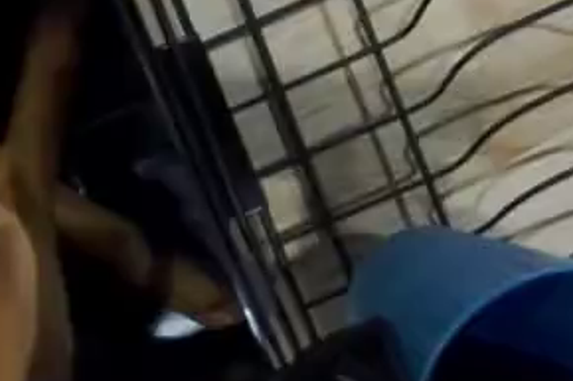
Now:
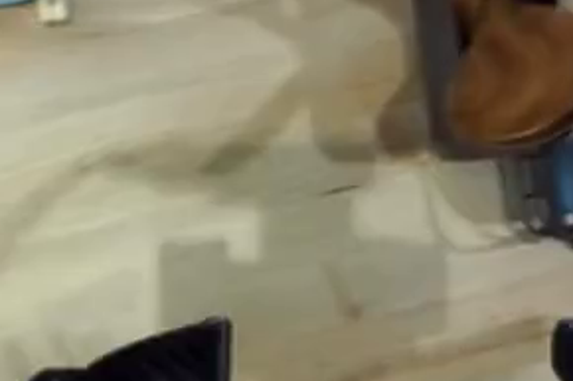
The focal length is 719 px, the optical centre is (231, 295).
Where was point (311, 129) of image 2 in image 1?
out of view
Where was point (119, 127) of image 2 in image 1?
out of view
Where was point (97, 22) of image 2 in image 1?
out of view
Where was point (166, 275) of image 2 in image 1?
out of view
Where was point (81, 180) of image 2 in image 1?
out of view
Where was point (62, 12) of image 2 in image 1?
out of view
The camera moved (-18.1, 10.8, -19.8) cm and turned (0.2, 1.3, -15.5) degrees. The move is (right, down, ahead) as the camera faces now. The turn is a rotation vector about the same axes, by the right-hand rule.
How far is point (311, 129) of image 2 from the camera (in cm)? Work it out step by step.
Match in image 1: out of view, so can't triangulate
Depth by eye: about 49.2 cm
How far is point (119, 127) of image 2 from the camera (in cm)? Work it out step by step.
Match in image 1: out of view, so can't triangulate
Depth by eye: about 48.4 cm
